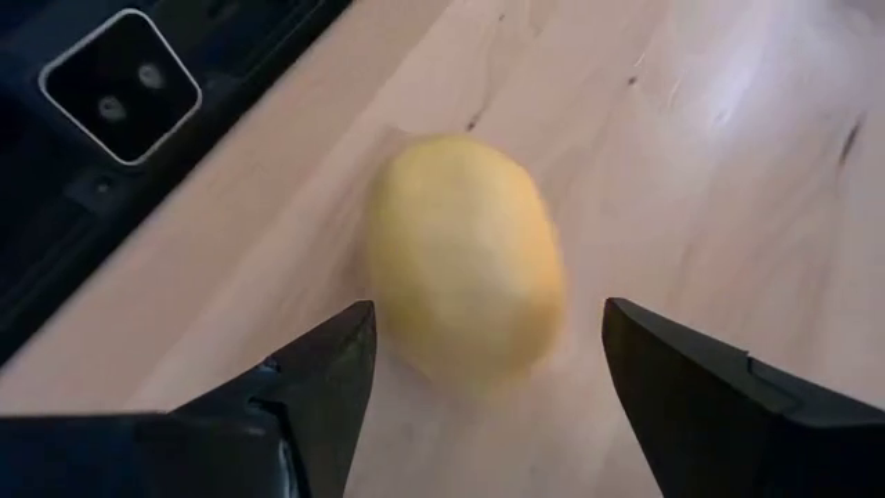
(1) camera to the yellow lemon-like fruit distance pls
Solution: 0.103 m.
